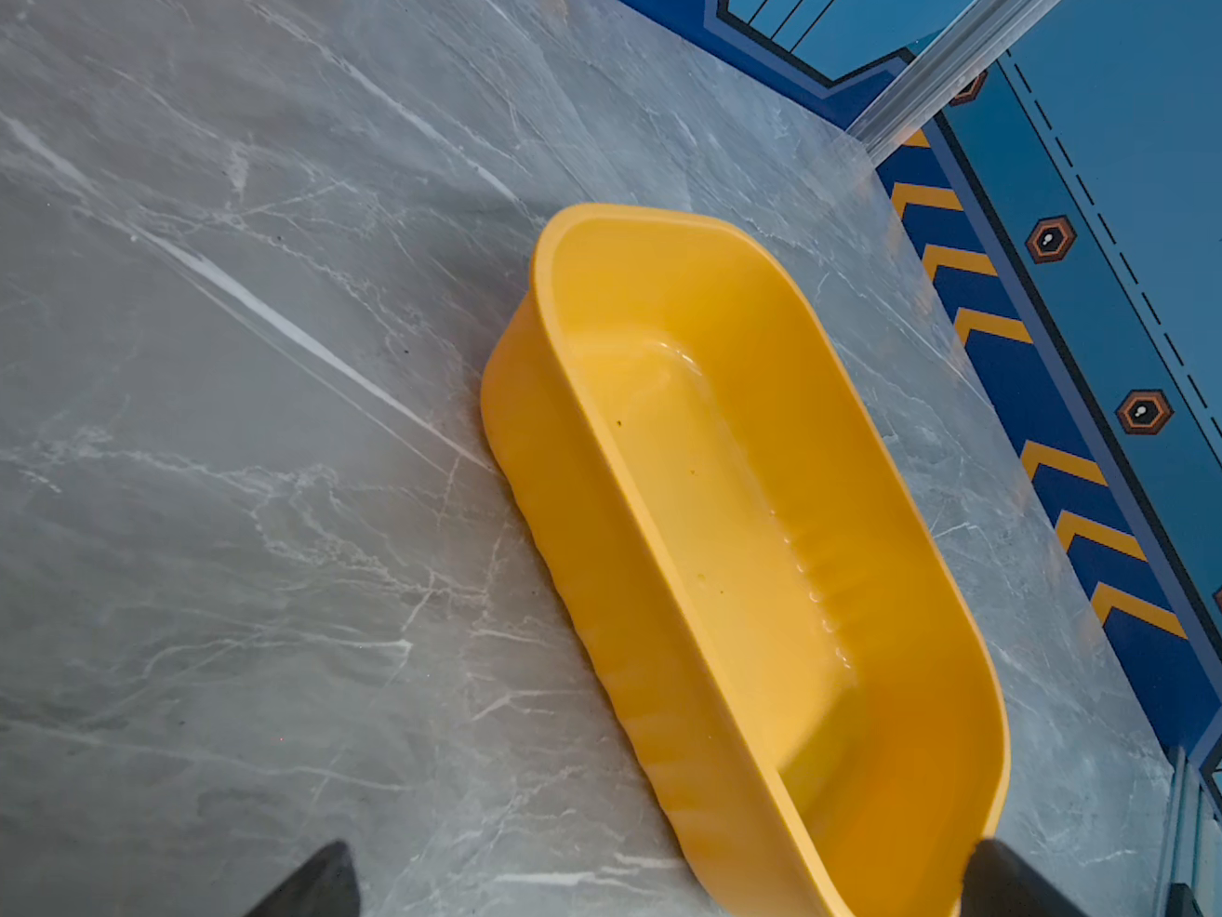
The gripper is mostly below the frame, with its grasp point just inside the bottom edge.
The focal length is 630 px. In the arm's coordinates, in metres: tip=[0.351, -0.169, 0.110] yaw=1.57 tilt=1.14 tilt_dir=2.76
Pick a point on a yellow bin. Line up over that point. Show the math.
Yellow bin: pixel (771, 618)
Going straight down, the gripper lands at: (417, 902)
Offset right in the image: about 0.144 m
Offset up in the image: about 0.108 m
Image right, in the arm's axes = (cos(yaw), sin(yaw)) = (cos(1.57), sin(1.57)) = (0.001, 1.000)
Image up, in the arm's axes = (-sin(yaw), cos(yaw)) = (-1.000, 0.001)
Move = offset right * image right + offset up * image up = 0.144 * (0.001, 1.000) + 0.108 * (-1.000, 0.001) = (-0.108, 0.144) m
Goal = tip + move = (0.351, -0.169) + (-0.108, 0.144) = (0.243, -0.025) m
Distance to move = sqrt((-0.108)^2 + 0.144^2) = 0.180 m
Lined up already (within 0.02 m)? 0.180 >= 0.02, so no
